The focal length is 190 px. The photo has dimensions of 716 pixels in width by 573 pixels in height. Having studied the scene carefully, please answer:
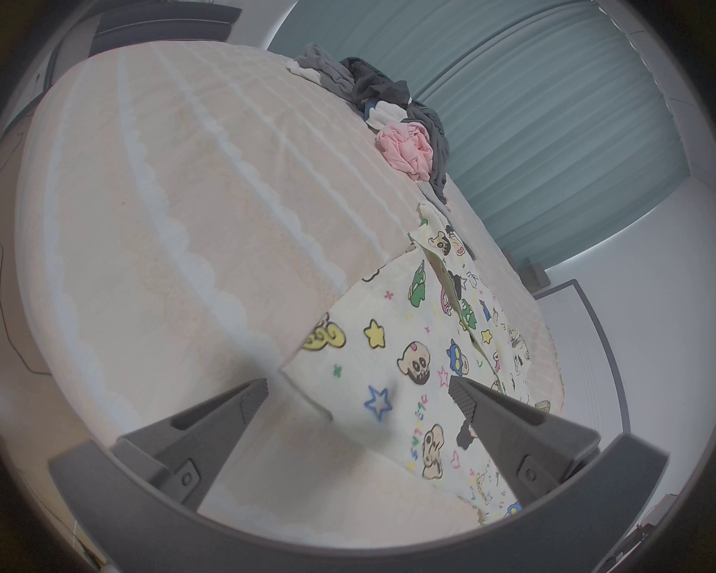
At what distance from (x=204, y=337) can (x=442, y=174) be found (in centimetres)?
56.2

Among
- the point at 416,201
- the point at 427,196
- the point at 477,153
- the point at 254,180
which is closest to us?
the point at 254,180

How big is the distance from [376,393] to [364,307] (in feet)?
0.208

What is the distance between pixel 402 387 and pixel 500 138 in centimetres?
164.6

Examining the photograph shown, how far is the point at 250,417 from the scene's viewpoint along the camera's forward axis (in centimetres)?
7.2

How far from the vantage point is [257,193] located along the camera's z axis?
0.435 feet

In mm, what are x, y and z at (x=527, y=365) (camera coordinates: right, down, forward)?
(483, 224, 414)

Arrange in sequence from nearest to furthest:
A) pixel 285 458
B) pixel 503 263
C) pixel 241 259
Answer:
pixel 285 458
pixel 241 259
pixel 503 263

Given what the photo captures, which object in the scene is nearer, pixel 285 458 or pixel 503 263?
pixel 285 458

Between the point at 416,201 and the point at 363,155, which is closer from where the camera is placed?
the point at 363,155

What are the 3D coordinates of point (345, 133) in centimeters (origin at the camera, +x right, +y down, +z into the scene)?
(-2.2, -28.1, 29.9)

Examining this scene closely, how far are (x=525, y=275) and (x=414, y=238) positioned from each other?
69.06 inches

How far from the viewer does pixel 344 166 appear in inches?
9.25

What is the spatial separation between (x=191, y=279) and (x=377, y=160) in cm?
36.2

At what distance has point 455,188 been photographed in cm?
93.5

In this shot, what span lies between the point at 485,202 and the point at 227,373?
171.6 cm

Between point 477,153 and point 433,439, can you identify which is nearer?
point 433,439

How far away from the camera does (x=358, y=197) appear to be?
0.728ft

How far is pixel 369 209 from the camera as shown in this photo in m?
0.225

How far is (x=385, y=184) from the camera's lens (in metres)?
0.292

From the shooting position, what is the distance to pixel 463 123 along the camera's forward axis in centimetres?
98.1

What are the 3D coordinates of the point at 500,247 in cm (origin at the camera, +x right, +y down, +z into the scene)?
(127.5, -34.4, 146.5)

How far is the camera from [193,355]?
0.241 feet
